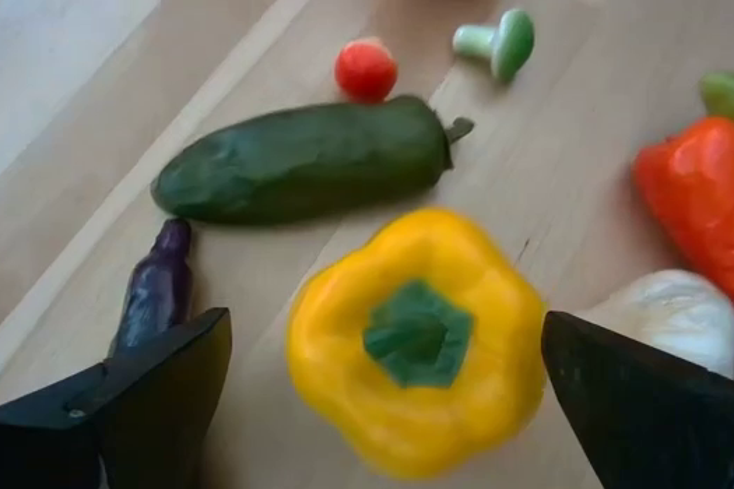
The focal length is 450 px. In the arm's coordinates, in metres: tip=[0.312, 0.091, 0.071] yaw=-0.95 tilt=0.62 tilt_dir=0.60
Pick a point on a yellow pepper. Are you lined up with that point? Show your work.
Yellow pepper: pixel (415, 336)
Spot straight below the gripper: (382, 337)
Error right in the picture ≈ 0.008 m
Error up in the picture ≈ 0.001 m
Picture right, in the arm's axes = (cos(yaw), sin(yaw)) = (cos(-0.95), sin(-0.95)) = (0.582, -0.813)
Picture up, in the arm's axes = (-sin(yaw), cos(yaw)) = (0.813, 0.582)
Move = error right · picture right + error up · picture up = 0.008 · (0.582, -0.813) + 0.001 · (0.813, 0.582) = (0.005, -0.006) m
Target = tip + move = (0.312, 0.091) + (0.005, -0.006) = (0.317, 0.085) m
Distance to move = √(0.005² + (-0.006)²) = 0.008 m
Lined up (within 0.02 m)? 0.008 < 0.02, so yes
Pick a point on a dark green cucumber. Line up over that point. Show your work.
Dark green cucumber: pixel (305, 161)
Spot straight below the gripper: (382, 337)
Error right in the picture ≈ -0.025 m
Error up in the picture ≈ 0.070 m
Picture right, in the arm's axes = (cos(yaw), sin(yaw)) = (cos(-0.95), sin(-0.95)) = (0.582, -0.813)
Picture up, in the arm's axes = (-sin(yaw), cos(yaw)) = (0.813, 0.582)
Move = error right · picture right + error up · picture up = -0.025 · (0.582, -0.813) + 0.070 · (0.813, 0.582) = (0.042, 0.061) m
Target = tip + move = (0.312, 0.091) + (0.042, 0.061) = (0.354, 0.152) m
Distance to move = √(0.042² + 0.061²) = 0.074 m
Lined up to begin with (within 0.02 m)? 0.074 ≥ 0.02, so no
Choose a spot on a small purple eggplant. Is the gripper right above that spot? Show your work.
Small purple eggplant: pixel (157, 285)
Spot straight below the gripper: (382, 337)
Error right in the picture ≈ -0.079 m
Error up in the picture ≈ 0.023 m
Picture right, in the arm's axes = (cos(yaw), sin(yaw)) = (cos(-0.95), sin(-0.95)) = (0.582, -0.813)
Picture up, in the arm's axes = (-sin(yaw), cos(yaw)) = (0.813, 0.582)
Move = error right · picture right + error up · picture up = -0.079 · (0.582, -0.813) + 0.023 · (0.813, 0.582) = (-0.027, 0.078) m
Target = tip + move = (0.312, 0.091) + (-0.027, 0.078) = (0.285, 0.169) m
Distance to move = √((-0.027)² + 0.078²) = 0.083 m
Lined up (within 0.02 m)? 0.083 ≥ 0.02, so no
